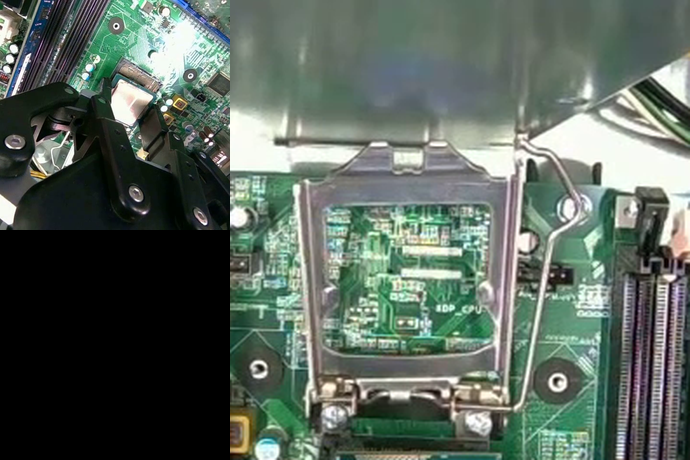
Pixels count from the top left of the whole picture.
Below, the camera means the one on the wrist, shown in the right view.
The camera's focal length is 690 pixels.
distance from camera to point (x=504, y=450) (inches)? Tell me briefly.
Along the camera's viewing axis, point (x=504, y=450) is 6.9 in out.
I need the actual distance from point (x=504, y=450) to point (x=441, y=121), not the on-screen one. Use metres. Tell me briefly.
The distance separating point (x=504, y=450) and point (x=441, y=121) is roughly 0.089 m.
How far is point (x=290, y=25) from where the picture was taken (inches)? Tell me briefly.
The depth of point (x=290, y=25) is 2.7 in.
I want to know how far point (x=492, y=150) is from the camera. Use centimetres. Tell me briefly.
Point (x=492, y=150) appears at a camera distance of 18.1 cm.
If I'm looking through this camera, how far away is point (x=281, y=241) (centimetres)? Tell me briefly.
The distance between the lens and point (x=281, y=241) is 16.9 cm.
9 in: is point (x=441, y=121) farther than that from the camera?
Nope
